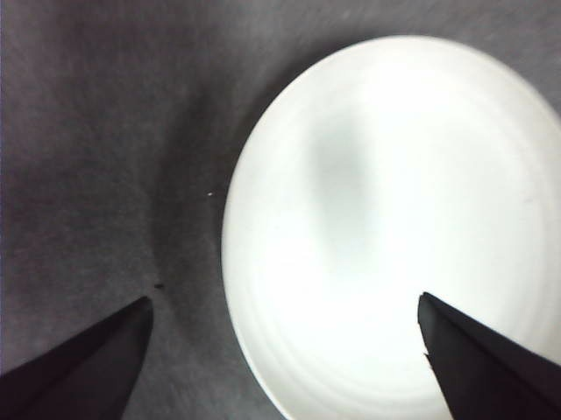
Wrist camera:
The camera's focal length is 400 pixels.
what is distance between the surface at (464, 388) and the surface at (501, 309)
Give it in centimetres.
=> About 15.3 centimeters apart.
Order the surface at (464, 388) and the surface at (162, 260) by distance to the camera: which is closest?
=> the surface at (464, 388)
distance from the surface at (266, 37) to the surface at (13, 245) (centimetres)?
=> 14.8 centimeters or so.
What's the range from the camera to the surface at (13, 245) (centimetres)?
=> 16.5 centimeters from the camera.
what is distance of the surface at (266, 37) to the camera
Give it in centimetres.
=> Roughly 19.9 centimeters.
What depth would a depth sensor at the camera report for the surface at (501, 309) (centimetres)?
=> 22.6 centimeters or so.
